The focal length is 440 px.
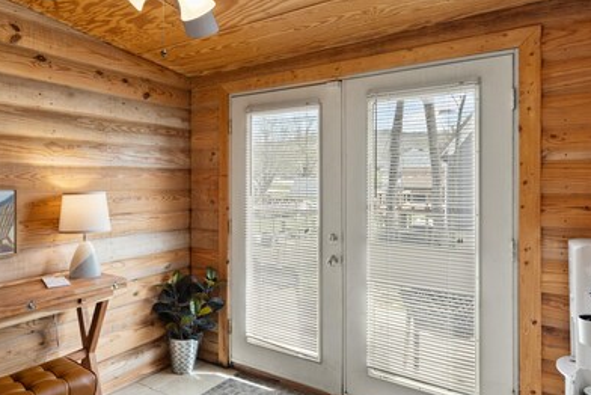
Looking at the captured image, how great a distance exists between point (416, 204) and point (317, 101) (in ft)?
3.23

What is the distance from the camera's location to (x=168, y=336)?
11.3 ft

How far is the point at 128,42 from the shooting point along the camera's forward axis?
9.88 ft

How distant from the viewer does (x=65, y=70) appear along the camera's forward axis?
2786mm

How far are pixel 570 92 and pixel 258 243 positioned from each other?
83.7 inches

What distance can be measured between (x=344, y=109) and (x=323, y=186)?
20.7 inches

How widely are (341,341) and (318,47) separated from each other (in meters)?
2.00

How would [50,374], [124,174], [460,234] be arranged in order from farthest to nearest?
[124,174] → [460,234] → [50,374]

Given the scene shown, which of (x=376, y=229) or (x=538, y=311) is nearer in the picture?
(x=538, y=311)

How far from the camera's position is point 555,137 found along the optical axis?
2.39 meters

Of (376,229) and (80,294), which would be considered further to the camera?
(376,229)

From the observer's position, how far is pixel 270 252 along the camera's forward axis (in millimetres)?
3308

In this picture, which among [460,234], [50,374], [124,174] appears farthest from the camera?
[124,174]

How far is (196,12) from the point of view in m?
1.54

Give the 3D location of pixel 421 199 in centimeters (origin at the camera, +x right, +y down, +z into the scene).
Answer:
(74, 2, 269)

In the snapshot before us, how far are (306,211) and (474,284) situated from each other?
1164 mm

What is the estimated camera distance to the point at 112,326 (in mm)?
3060

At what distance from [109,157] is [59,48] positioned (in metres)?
0.76

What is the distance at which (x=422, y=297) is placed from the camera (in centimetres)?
269

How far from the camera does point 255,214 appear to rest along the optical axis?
3377 millimetres

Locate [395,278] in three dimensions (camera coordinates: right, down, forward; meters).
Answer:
(0.62, 0.51, 2.78)

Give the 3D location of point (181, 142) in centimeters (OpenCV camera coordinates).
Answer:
(-97, -46, 366)

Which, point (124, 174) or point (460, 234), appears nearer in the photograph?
point (460, 234)
